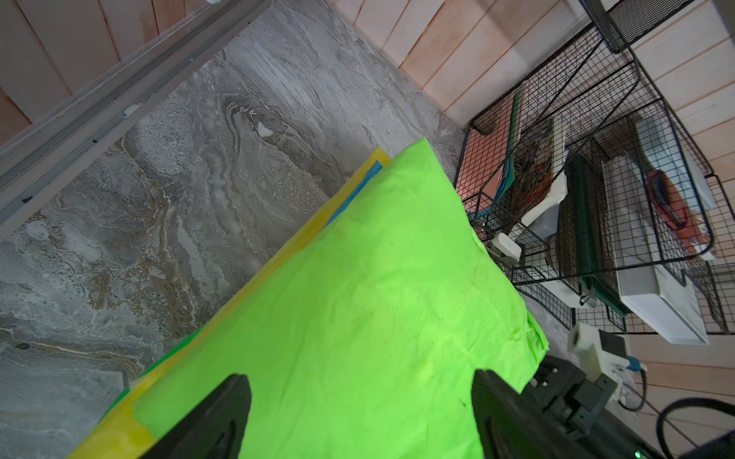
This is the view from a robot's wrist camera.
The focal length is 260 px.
(1) Could you tell me how far apart point 569,221 and point 285,161 really are (centimetres)?
Solution: 52.7 centimetres.
(2) Could you tell me how far apart point 266,143 and point 427,69 really are (centimetres)?
Solution: 37.8 centimetres.
(3) Could you tell me how far apart point 546,75 and point 86,71 really are (centimetres)?
Solution: 67.6 centimetres.
(4) If I'm looking through this camera, how far away is point 220,199 (centimetres)?
Solution: 29.5 centimetres.
(5) What's the distance from my viewpoint to point 266,143 (centimetres)?
Solution: 34.0 centimetres.
(6) Is point 285,161 located more distant from the camera compared to point 569,221? Write 1 for yes and 0 for no.
Solution: 0
(7) Tell me which of point 86,71 and point 427,69 sits nearer to the lens.
Solution: Point 86,71.
(8) Tell me how far into the scene point 546,75 sits, measured from the camera. [centimetres]
Solution: 46.4 centimetres.
